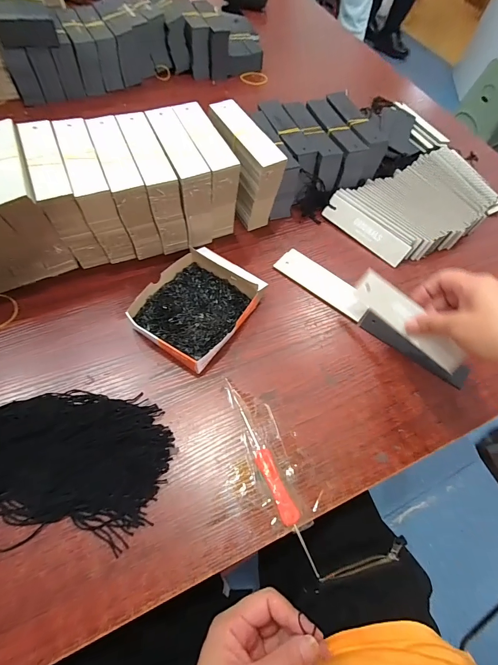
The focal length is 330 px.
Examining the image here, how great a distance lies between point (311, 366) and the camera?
0.362 meters

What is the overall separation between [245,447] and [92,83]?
651 mm

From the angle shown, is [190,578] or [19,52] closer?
[190,578]

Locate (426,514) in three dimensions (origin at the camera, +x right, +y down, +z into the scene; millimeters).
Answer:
(501, 513, 926)

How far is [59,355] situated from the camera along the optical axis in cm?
34.5

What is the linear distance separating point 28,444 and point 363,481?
311mm

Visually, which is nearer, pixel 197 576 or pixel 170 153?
pixel 197 576

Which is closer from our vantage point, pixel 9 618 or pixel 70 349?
pixel 9 618

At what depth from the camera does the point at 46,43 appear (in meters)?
0.494

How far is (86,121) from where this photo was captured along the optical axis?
366 millimetres

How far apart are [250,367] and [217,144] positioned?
9.85 inches

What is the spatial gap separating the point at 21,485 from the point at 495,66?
6.458 ft

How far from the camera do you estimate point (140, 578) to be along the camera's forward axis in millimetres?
260

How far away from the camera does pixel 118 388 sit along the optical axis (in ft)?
1.088

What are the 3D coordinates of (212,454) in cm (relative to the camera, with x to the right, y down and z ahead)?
(-3.5, 11.6, 31.1)

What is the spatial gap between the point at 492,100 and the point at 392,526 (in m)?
1.669

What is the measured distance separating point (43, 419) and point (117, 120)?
0.332 m

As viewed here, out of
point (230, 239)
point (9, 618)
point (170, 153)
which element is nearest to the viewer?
point (9, 618)

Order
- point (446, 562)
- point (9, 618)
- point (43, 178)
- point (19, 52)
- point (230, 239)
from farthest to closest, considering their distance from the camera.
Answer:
point (446, 562) > point (19, 52) > point (230, 239) > point (43, 178) > point (9, 618)

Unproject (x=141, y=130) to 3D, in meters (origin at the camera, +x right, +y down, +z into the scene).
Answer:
(-0.120, -0.225, 0.365)

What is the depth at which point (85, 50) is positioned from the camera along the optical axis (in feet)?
1.712

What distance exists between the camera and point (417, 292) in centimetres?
33.9

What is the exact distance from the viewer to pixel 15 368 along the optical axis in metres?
0.334
